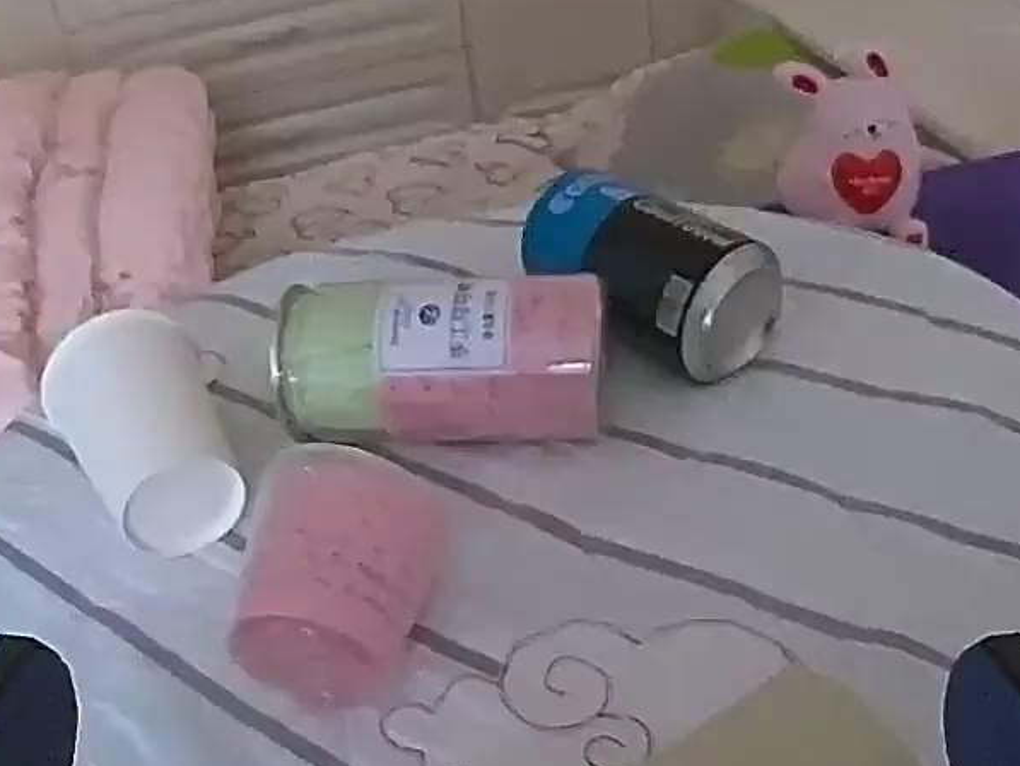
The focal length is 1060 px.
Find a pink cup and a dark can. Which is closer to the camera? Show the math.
Pink cup: pixel (340, 570), depth ≈ 31.7 cm
Dark can: pixel (692, 284), depth ≈ 41.8 cm
Compare the depths: 31.7 < 41.8
Closer: pink cup
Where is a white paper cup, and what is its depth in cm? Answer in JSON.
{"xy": [122, 383], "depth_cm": 39.6}
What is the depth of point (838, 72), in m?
1.402
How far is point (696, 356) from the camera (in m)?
0.427
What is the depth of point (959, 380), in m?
0.424
